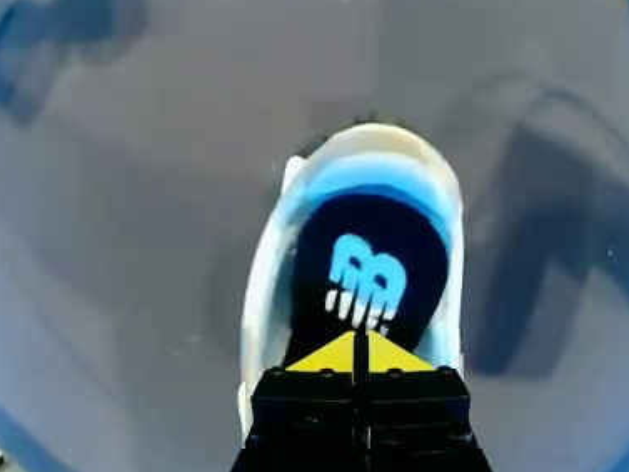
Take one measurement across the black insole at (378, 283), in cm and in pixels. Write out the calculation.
Real span ≈ 5.7 cm
Endpoints: (292, 275), (443, 289)
Span in the image = √((443 − 292)² + (289 − 275)²) = 152 px
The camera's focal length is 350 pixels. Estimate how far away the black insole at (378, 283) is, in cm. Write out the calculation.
Depth = focal length × real span / span in the image = 350 × 5.7 / 152 = 13.1 cm
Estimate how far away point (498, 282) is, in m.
0.227
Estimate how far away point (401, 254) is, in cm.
12.0
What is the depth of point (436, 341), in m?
0.125
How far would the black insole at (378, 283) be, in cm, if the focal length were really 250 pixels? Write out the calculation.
Depth = focal length × real span / span in the image = 250 × 5.7 / 152 = 9.4 cm
